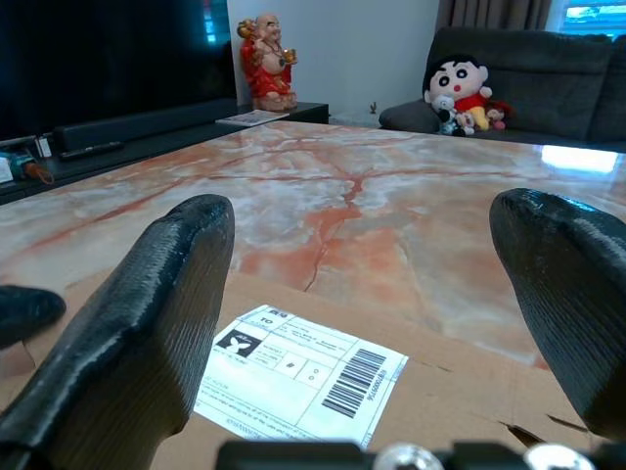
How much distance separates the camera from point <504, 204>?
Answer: 0.094 m
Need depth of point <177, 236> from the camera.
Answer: 0.069 m
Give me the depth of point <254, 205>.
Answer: 0.432 m
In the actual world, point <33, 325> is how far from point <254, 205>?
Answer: 0.237 m
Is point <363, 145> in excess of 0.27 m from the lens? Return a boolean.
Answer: true
